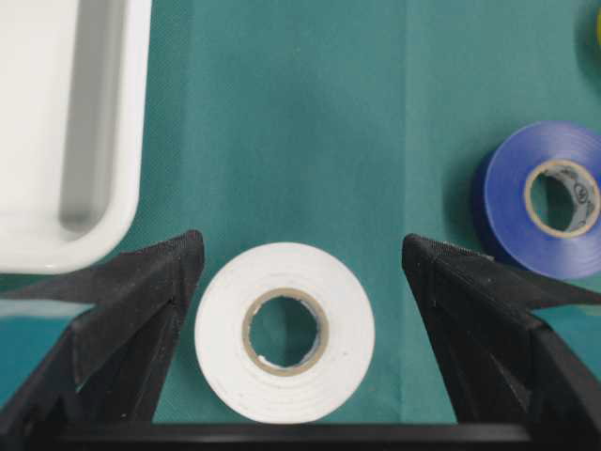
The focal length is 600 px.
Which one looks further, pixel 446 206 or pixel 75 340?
pixel 446 206

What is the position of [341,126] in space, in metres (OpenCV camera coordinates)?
(0.024, -0.046, 0.289)

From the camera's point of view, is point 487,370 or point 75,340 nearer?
point 75,340

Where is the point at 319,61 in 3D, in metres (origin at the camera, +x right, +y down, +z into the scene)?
(0.014, -0.078, 0.294)

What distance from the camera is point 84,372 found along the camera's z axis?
9.3 centimetres

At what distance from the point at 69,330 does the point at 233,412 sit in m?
0.182

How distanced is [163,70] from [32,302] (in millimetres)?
201

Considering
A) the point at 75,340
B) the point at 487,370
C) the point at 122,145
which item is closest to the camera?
the point at 75,340

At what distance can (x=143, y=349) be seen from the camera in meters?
0.135

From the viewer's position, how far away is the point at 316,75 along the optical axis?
0.959ft

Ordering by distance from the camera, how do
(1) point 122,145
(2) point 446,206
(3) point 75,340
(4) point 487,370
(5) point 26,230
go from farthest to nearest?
(2) point 446,206
(5) point 26,230
(1) point 122,145
(4) point 487,370
(3) point 75,340

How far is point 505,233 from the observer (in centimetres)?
26.8

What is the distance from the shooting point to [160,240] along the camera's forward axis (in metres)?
0.271

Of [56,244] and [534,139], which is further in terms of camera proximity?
[534,139]

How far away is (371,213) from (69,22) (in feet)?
0.552

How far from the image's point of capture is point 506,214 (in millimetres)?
270

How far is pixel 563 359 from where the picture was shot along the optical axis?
0.088 metres

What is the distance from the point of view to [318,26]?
11.69 inches

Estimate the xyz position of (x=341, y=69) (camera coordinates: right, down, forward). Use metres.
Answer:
(0.025, -0.075, 0.294)

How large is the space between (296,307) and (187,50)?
133 mm

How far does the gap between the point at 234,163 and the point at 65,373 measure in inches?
7.79

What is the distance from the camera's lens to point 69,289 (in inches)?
4.33
